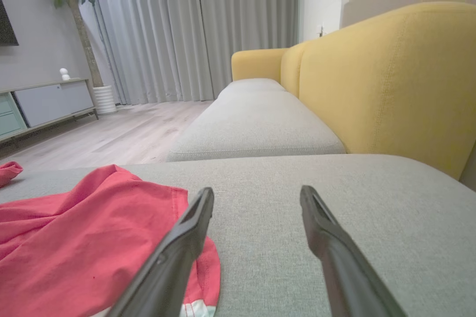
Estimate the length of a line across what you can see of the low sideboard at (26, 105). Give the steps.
Actual span ≈ 37.2 cm
Endpoints: (21, 87), (33, 130)
Span in pixels = √((33 - 21)² + (130 - 87)²) = 45 px
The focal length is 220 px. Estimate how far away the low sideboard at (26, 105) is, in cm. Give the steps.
Distance from the camera = focal length · actual span / span in pixels = 220 · 37.2 / 45 = 181.9 cm
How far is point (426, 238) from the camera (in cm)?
23.7
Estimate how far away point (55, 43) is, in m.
2.409
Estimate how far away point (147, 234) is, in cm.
20.2
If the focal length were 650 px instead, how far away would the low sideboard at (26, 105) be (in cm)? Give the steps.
Distance from the camera = focal length · actual span / span in pixels = 650 · 37.2 / 45 = 537.3 cm
